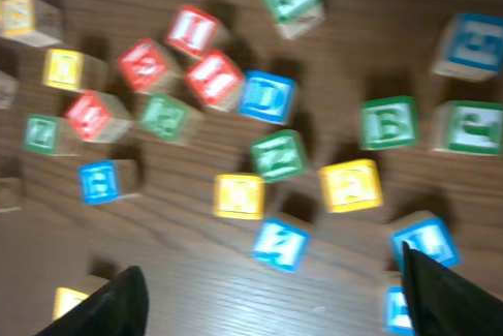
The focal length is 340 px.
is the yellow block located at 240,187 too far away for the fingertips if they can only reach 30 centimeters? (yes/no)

no

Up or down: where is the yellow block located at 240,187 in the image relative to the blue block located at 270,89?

down

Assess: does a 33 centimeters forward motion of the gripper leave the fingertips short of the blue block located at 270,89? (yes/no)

no

